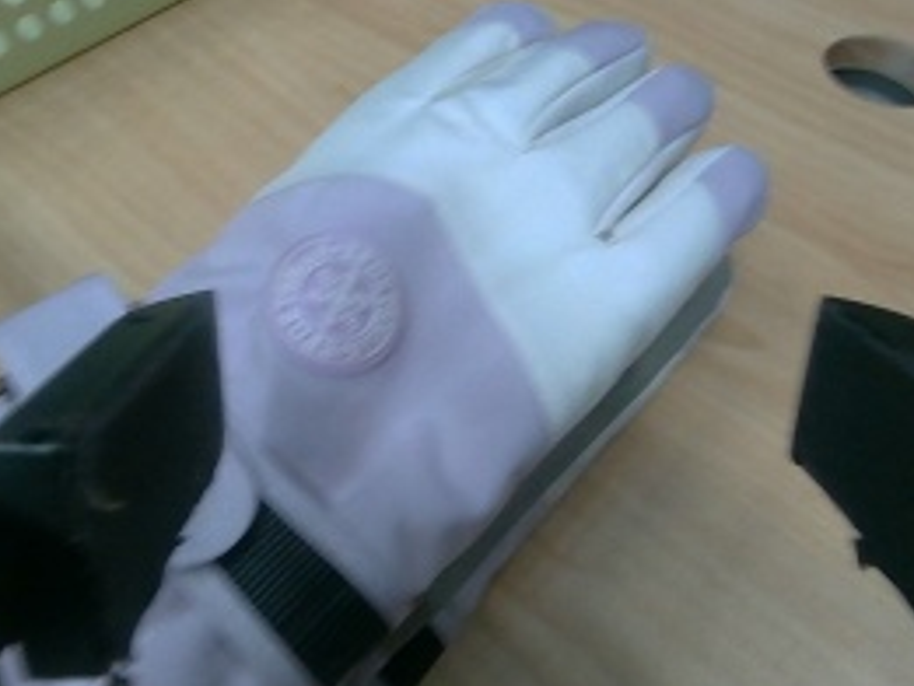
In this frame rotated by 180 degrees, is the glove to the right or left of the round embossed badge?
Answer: left
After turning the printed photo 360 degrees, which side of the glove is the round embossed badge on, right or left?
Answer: left
